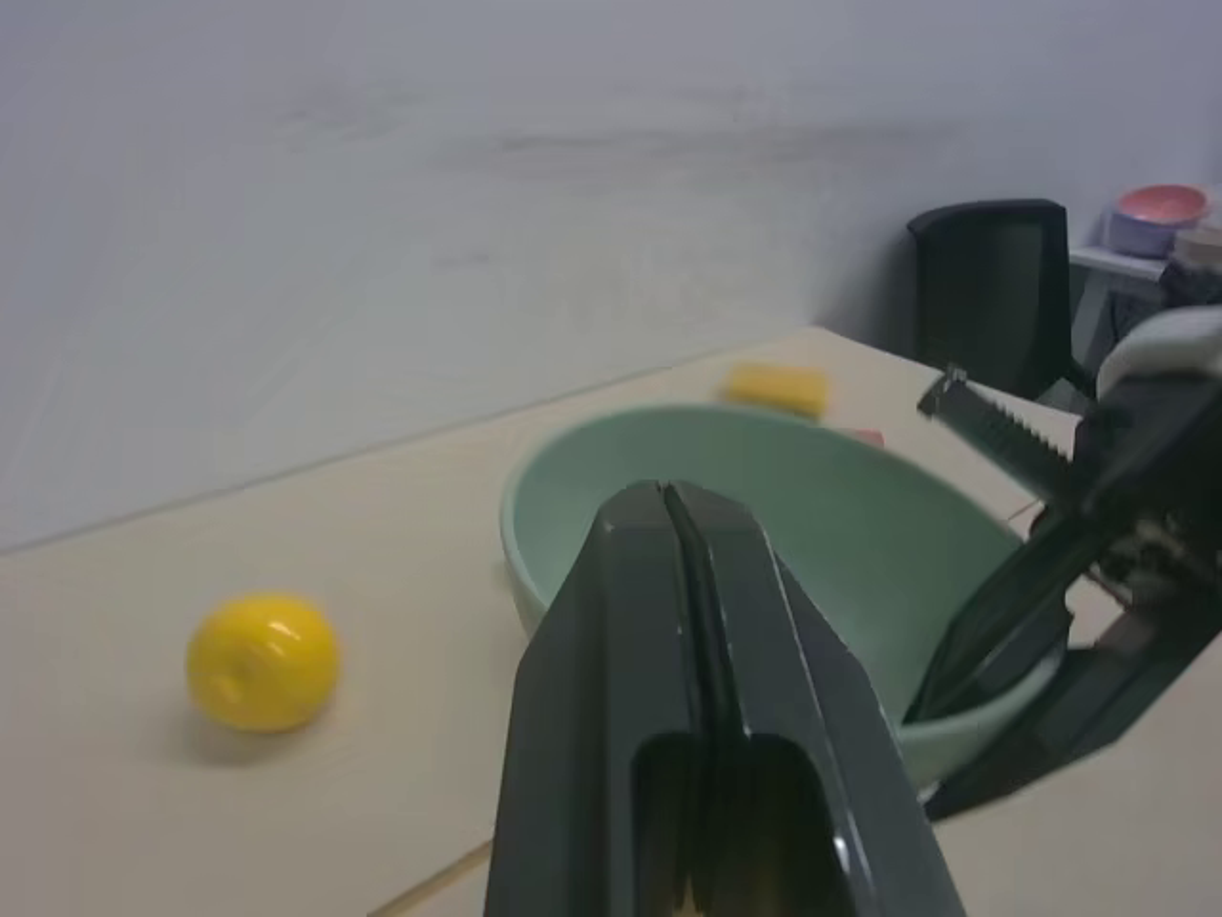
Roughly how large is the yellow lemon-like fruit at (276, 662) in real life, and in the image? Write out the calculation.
Physical size ≈ 6.8 cm
Endpoints: (186, 662), (338, 662)
Size in pixels = 338 − 186 = 152 px
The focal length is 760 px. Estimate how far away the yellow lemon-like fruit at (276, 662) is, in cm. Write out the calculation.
Distance = focal length × physical size ÷ size in pixels = 760 × 6.8 ÷ 152 = 34.0 cm
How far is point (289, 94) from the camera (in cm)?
49.3
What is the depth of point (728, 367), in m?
0.804
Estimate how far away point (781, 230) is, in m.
0.837
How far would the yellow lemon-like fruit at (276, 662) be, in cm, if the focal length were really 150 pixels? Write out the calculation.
Distance = focal length × physical size ÷ size in pixels = 150 × 6.8 ÷ 152 = 6.7 cm
